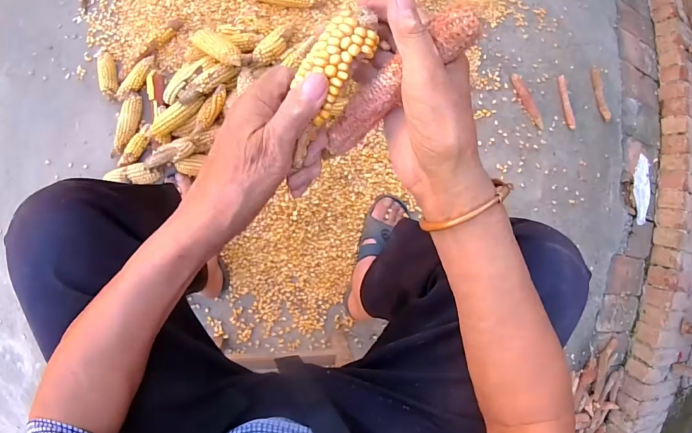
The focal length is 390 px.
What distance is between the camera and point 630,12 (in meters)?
0.845

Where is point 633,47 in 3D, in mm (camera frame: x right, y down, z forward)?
(854, -540, 852)

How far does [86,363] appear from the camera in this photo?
21.7 centimetres

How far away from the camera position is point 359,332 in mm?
769

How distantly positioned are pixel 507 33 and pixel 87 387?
38.51 inches

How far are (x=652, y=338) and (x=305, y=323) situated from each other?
987mm

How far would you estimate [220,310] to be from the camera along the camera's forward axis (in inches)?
29.06

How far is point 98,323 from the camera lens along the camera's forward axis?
0.225 metres

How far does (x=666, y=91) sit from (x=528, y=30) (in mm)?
518

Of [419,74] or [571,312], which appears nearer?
[419,74]

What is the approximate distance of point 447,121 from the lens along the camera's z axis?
0.208 metres

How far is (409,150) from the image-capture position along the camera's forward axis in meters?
0.243

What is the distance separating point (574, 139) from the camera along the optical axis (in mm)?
819

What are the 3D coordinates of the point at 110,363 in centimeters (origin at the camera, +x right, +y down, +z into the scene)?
(-16.8, 9.9, 22.4)

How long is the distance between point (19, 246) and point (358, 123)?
0.915 ft

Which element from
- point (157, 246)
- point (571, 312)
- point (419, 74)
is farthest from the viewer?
point (571, 312)

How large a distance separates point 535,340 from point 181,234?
0.258 meters

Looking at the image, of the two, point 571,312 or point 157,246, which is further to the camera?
point 571,312

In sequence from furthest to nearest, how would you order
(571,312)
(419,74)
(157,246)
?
(571,312), (157,246), (419,74)

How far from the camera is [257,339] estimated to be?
748 millimetres

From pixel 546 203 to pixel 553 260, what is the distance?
60.2cm

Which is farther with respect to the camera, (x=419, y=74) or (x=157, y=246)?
(x=157, y=246)

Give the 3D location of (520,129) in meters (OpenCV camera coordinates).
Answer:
(0.392, -0.205, 0.809)
